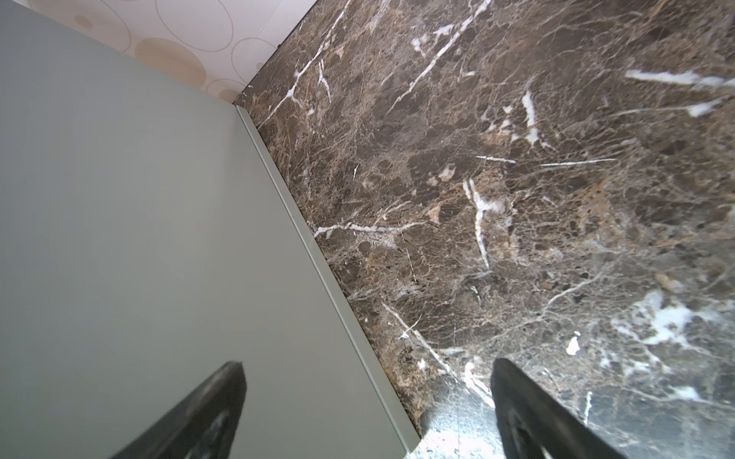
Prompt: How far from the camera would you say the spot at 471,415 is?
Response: It's about 7.9 inches away.

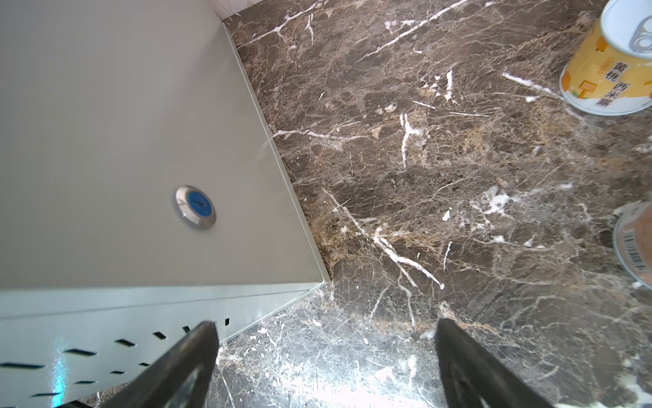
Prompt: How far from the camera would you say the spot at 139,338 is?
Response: It's about 5.2 inches away.

